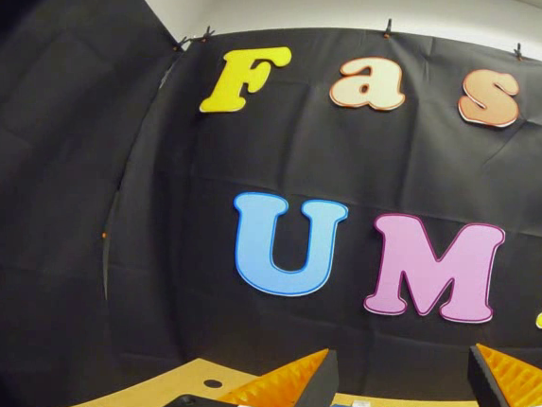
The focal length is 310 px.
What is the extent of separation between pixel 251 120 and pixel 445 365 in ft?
3.394

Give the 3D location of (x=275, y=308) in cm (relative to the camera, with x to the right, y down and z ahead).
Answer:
(-0.4, 34.3, 85.4)

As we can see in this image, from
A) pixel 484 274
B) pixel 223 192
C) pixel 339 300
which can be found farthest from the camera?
pixel 223 192

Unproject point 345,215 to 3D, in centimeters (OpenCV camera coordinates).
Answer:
(19.9, 3.6, 78.9)

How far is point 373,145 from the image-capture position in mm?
786

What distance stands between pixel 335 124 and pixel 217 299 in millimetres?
712

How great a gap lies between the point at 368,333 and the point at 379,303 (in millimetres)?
110

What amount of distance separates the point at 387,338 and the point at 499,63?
104.7 centimetres

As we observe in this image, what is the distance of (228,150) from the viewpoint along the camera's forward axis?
0.989 meters

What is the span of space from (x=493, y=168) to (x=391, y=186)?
0.975 feet

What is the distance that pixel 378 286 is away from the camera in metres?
0.731

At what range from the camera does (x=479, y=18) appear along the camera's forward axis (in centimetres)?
99.9

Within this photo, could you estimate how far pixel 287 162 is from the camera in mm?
887

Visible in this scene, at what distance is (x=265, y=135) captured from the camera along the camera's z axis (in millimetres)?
934

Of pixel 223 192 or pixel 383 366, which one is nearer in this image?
pixel 383 366

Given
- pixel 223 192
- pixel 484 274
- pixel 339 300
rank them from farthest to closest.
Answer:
pixel 223 192 > pixel 339 300 > pixel 484 274

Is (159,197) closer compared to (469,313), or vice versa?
(469,313)

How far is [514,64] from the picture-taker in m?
0.656

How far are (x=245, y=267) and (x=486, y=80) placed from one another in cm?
98.5

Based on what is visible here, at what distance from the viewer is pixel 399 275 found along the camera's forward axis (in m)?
0.710

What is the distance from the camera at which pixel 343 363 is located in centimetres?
75.5

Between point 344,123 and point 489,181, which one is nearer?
point 489,181

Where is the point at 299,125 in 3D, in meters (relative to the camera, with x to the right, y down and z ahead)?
(0.072, -0.264, 0.888)
